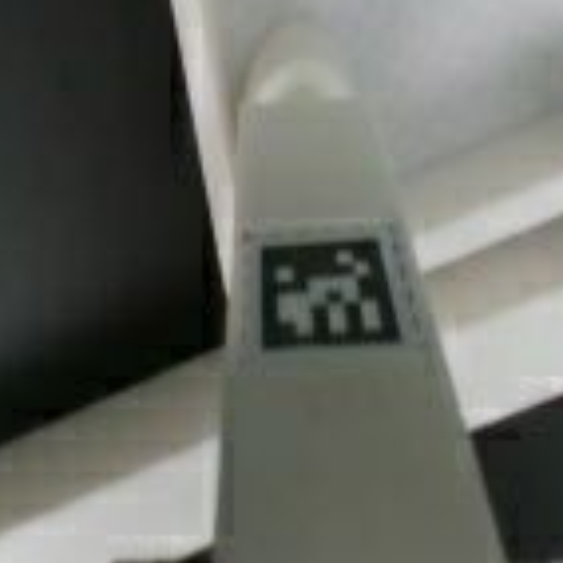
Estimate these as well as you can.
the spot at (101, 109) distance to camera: 18.7 cm
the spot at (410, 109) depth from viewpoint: 18.8 cm
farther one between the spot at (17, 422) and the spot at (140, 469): the spot at (17, 422)
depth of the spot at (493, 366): 17.9 cm
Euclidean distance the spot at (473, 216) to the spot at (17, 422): 15.0 cm
